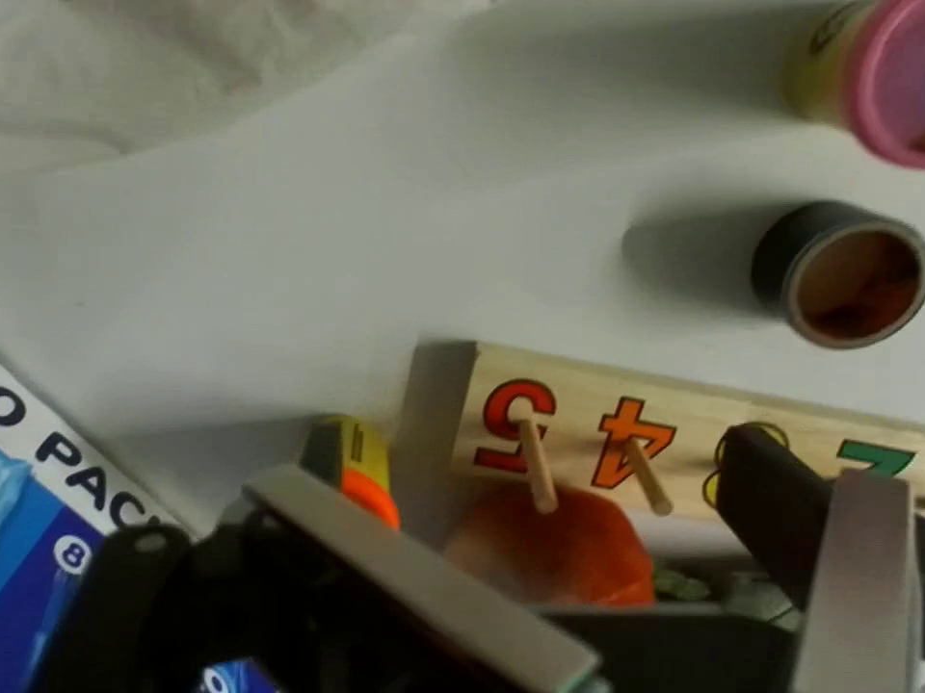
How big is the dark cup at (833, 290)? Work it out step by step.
Real span ≈ 4.5 cm
Opposite edges: (815, 344), (863, 208)
Apparent span = √((863 - 815)² + (344 - 208)²) = 144 px
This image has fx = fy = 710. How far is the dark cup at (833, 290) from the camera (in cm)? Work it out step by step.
Depth = focal length × real span / apparent span = 710 × 4.5 / 144 = 22.2 cm
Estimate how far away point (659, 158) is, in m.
0.236
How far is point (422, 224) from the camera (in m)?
0.250
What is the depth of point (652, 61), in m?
0.225
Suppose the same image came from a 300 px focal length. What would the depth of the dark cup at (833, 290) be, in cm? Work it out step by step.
Depth = focal length × real span / apparent span = 300 × 4.5 / 144 = 9.4 cm
